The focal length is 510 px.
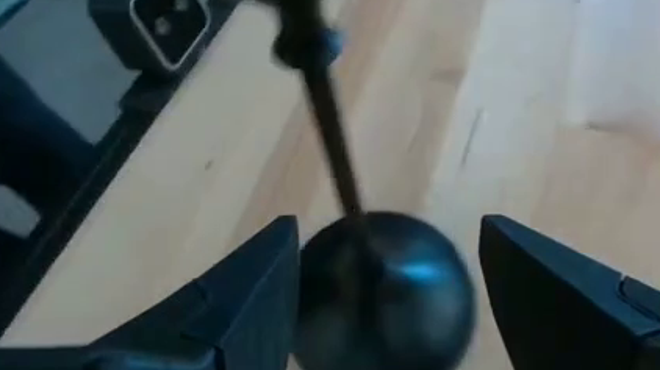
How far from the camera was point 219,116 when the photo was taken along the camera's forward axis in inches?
9.86

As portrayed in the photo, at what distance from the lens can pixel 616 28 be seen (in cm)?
23.6

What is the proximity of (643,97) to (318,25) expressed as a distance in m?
0.20

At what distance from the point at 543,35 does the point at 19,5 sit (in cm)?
219.4

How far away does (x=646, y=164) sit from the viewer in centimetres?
19.5

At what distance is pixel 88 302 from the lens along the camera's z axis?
0.680 ft

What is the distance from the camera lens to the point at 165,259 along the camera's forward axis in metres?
0.21

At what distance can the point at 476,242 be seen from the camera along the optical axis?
19.1cm

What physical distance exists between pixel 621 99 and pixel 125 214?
223 millimetres

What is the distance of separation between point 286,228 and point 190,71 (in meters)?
0.20

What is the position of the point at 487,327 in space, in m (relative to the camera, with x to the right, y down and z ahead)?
(0.054, 0.048, 0.174)

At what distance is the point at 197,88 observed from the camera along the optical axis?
0.27 meters

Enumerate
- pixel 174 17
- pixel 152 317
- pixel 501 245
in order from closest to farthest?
pixel 152 317 < pixel 501 245 < pixel 174 17

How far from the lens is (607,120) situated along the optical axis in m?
0.21

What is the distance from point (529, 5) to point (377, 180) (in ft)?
0.43

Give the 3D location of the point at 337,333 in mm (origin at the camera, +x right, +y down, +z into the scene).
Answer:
(3, 48, 169)

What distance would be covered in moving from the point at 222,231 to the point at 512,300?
145 mm

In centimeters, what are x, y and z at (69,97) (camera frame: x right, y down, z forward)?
(-76.9, -26.1, 152.2)

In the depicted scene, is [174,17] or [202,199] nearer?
[202,199]

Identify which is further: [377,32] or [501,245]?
[377,32]

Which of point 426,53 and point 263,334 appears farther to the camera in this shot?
point 426,53

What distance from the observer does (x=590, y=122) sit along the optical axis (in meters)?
0.21

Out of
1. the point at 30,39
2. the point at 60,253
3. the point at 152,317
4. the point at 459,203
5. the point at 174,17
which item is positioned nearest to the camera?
the point at 152,317
